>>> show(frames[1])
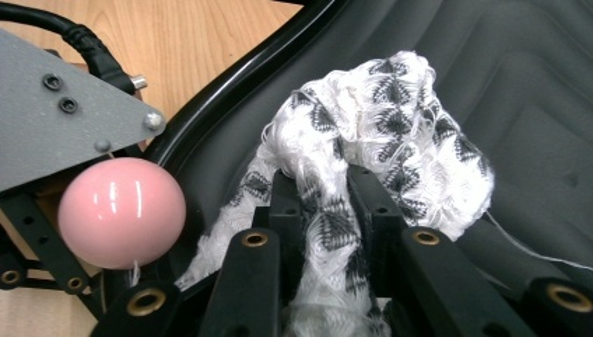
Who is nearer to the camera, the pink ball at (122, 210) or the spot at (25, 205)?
the pink ball at (122, 210)
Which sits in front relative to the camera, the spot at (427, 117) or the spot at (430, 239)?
the spot at (430, 239)
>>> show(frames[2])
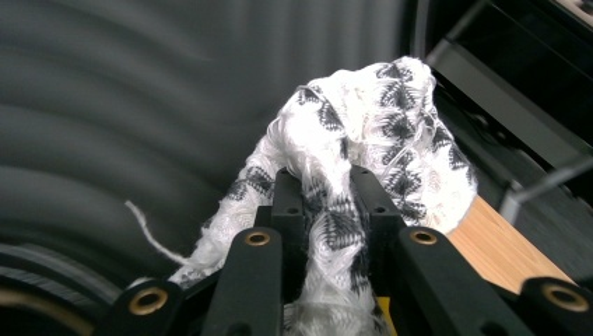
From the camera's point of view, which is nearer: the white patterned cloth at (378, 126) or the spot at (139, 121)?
the white patterned cloth at (378, 126)
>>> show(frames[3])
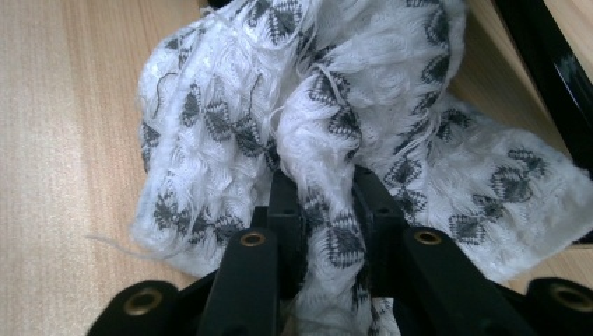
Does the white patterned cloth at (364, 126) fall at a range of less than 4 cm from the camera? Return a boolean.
false
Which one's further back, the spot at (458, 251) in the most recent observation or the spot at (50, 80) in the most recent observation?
the spot at (50, 80) in the most recent observation
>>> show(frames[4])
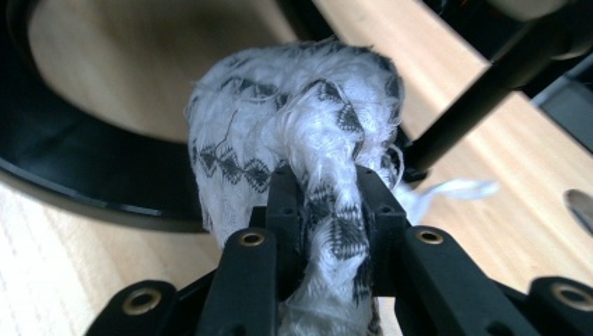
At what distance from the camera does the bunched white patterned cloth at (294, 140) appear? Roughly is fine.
9 cm
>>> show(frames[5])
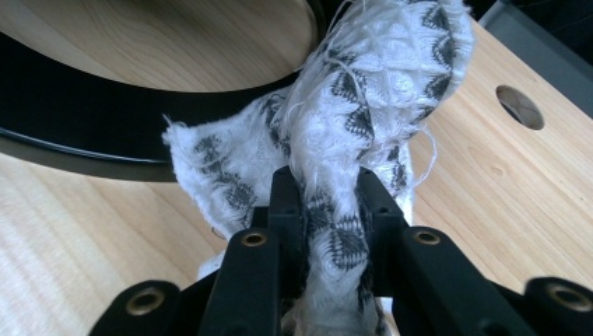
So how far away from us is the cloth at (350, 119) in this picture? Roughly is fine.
9 cm
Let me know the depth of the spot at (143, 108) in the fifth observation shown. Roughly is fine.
13 cm
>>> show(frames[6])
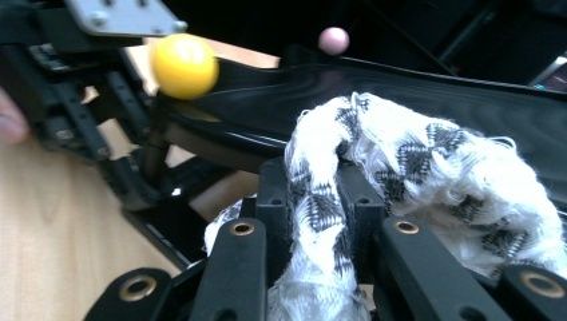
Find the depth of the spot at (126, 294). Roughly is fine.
5 cm
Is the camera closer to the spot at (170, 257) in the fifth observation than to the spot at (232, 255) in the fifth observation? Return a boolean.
false
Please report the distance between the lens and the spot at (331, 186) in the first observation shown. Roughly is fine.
9 cm
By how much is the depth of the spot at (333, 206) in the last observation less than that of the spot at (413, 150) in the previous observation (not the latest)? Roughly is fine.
11 cm
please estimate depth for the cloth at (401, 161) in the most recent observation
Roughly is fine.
9 cm
